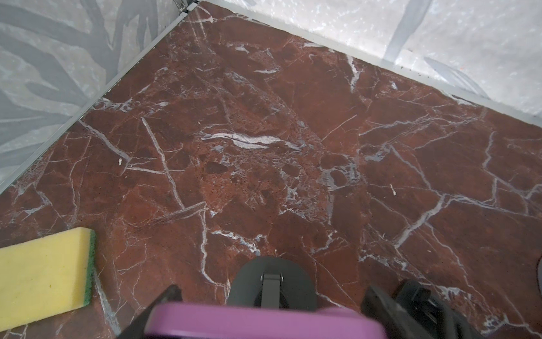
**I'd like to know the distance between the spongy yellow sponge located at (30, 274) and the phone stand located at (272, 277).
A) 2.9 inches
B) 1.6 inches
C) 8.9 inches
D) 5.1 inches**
C)

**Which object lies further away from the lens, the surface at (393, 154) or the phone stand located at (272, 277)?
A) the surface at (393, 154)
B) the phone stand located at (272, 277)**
A)

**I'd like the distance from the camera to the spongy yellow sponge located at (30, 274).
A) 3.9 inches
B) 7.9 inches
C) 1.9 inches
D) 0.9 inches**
B)

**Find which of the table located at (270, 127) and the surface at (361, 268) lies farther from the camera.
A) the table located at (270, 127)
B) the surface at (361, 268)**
A)

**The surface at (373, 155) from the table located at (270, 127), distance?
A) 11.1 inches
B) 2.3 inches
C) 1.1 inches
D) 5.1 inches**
D)

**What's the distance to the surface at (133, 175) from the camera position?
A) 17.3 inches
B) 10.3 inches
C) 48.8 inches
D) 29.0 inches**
B)

